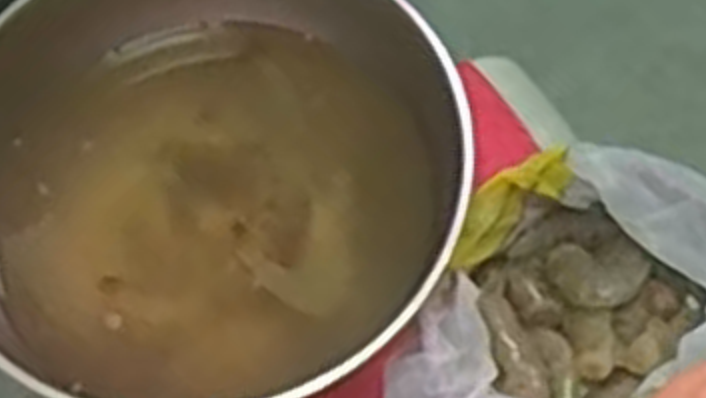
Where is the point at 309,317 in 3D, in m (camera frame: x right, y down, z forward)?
(-0.022, 0.059, 0.674)

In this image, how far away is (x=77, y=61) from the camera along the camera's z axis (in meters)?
0.69

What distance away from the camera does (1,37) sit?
67.2 cm

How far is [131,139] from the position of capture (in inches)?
27.70

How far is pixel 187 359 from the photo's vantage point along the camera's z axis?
0.67 m

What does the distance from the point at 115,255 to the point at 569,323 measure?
0.23 meters

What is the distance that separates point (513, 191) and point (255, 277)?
135mm

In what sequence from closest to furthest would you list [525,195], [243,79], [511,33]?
[525,195] < [243,79] < [511,33]

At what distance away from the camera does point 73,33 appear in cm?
69.0

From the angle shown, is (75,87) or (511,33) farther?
(511,33)

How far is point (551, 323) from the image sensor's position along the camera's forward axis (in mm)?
664

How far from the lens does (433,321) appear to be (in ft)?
2.08

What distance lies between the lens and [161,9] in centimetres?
70.2

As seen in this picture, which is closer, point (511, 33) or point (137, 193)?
point (137, 193)

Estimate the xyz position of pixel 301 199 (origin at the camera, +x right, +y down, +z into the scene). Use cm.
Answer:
(-2.7, 0.0, 69.4)

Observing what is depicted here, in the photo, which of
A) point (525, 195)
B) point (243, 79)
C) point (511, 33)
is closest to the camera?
point (525, 195)

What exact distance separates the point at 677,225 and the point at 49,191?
1.037 ft

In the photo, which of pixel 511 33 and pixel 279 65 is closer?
pixel 279 65

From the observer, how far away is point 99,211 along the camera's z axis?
0.69 m

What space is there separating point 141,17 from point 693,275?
1.026ft

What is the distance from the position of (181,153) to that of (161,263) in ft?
0.20

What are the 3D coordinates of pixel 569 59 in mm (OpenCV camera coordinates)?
(181, -117, 1103)

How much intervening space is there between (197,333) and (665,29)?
607mm
